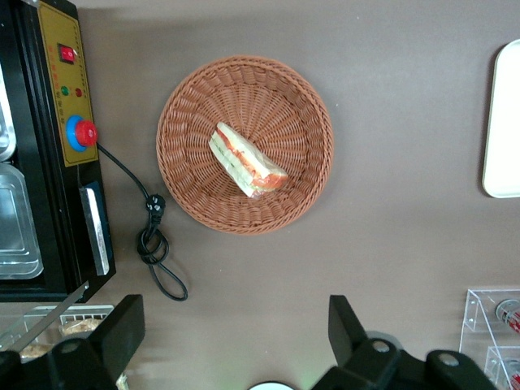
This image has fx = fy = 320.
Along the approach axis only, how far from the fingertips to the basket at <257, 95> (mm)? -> 405 millimeters.
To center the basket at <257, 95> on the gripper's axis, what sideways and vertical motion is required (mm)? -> Right 6 millimeters, then up 164 millimeters.
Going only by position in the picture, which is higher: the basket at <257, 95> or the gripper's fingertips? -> The basket at <257, 95>.
